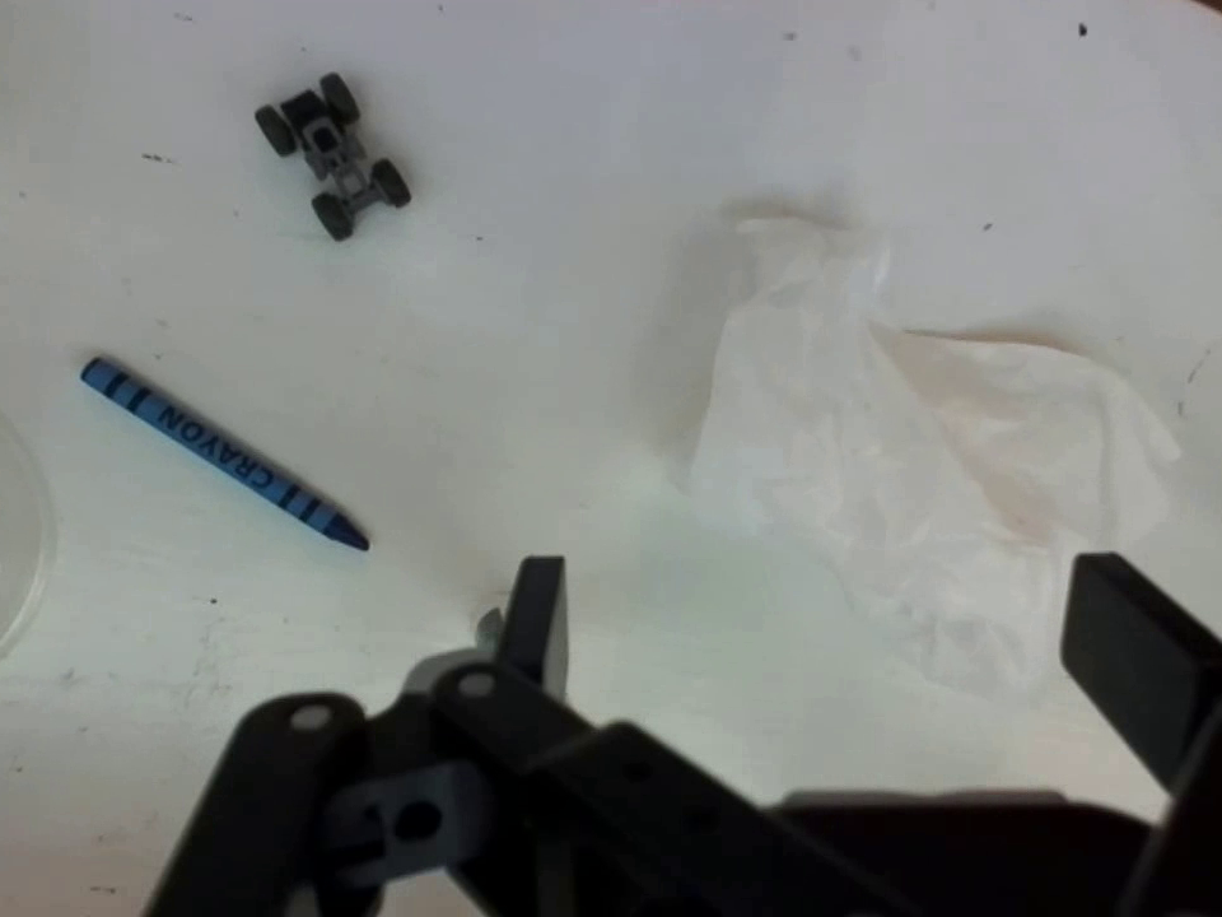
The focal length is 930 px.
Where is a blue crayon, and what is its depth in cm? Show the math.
Position in the image: (222, 451)
Edges: (87, 365), (368, 544)
Apparent span = √((368 − 87)² + (544 − 365)²) = 333 px
Actual span ≈ 8.6 cm
Distance = focal length × actual span / apparent span = 930 × 8.6 / 333 = 24.0 cm
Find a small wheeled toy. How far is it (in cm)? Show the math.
Position in the image: (334, 157)
Edges: (296, 95), (366, 210)
Apparent span = √((366 − 296)² + (210 − 95)²) = 135 px
Actual span ≈ 3.5 cm
Distance = focal length × actual span / apparent span = 930 × 3.5 / 135 = 24.1 cm
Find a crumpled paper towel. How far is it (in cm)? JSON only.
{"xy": [805, 422], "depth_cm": 25.9}
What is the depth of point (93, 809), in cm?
26.5
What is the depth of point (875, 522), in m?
0.258
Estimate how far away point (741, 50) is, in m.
0.287
